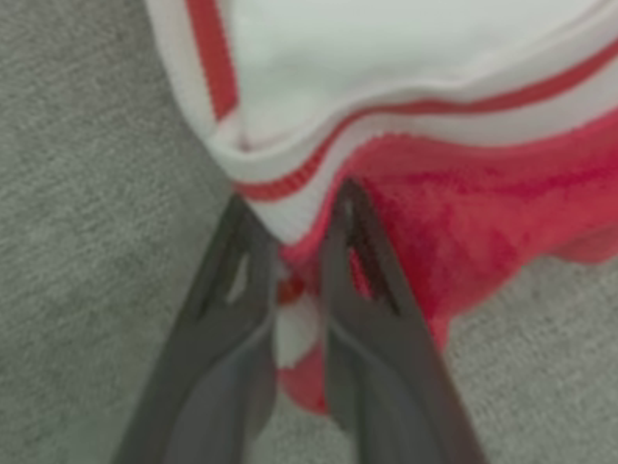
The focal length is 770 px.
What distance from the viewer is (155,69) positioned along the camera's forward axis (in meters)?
0.115

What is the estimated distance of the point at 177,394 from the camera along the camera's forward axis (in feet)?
0.234

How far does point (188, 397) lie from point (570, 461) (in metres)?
0.097

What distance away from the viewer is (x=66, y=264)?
121 mm

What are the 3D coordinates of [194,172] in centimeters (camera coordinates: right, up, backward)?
(-1.8, 1.0, -12.0)

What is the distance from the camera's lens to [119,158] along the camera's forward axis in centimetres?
11.8

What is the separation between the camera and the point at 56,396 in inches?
4.96

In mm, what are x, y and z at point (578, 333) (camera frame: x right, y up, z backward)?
(47, -17, -136)

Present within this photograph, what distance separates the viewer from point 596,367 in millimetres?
139

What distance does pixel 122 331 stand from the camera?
125mm

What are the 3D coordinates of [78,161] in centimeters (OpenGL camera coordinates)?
(-3.6, 1.1, -11.7)

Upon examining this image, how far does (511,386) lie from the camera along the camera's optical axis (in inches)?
5.40

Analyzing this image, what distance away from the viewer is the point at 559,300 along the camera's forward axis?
13.4 cm

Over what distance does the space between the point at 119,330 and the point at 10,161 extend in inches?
1.27
